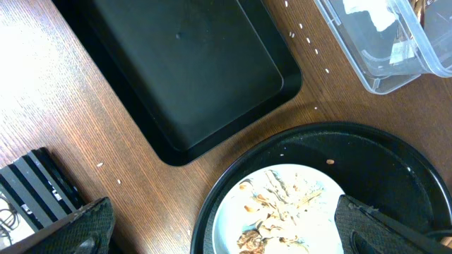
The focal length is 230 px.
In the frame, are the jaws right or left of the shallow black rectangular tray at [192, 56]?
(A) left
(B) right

B

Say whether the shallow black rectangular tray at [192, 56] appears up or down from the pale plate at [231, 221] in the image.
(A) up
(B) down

A

